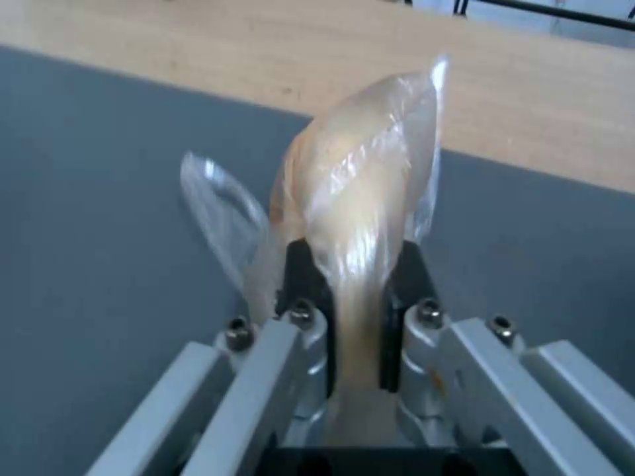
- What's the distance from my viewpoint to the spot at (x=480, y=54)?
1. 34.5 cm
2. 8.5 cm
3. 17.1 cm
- 1. 34.5 cm
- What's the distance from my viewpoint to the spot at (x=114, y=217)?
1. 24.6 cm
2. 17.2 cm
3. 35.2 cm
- 2. 17.2 cm
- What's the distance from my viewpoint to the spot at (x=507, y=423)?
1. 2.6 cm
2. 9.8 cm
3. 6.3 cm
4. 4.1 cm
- 3. 6.3 cm
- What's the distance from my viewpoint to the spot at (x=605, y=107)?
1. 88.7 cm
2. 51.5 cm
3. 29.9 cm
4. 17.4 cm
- 3. 29.9 cm
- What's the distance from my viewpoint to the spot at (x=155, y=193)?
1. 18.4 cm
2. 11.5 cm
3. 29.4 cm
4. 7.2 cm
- 1. 18.4 cm
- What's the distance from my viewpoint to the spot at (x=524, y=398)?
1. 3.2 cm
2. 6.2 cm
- 2. 6.2 cm
